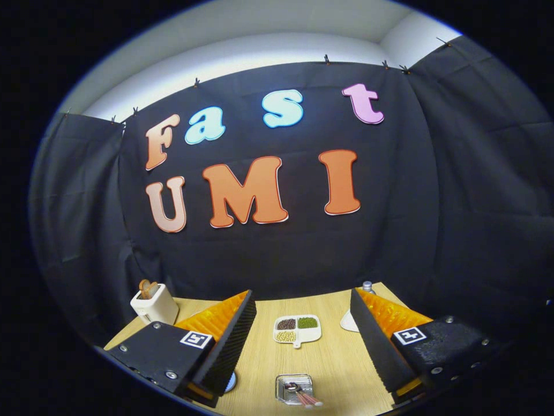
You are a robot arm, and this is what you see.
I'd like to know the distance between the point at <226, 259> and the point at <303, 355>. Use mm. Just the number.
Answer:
597
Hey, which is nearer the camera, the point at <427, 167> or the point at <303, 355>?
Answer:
point at <303, 355>
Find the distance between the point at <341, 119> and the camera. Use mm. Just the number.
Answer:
741
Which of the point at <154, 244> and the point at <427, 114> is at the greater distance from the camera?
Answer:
point at <154, 244>
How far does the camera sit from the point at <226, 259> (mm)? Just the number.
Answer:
846
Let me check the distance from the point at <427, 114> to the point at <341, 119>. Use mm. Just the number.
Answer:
491
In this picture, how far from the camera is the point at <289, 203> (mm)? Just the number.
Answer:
791
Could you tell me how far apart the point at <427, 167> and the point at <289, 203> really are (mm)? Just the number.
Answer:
700
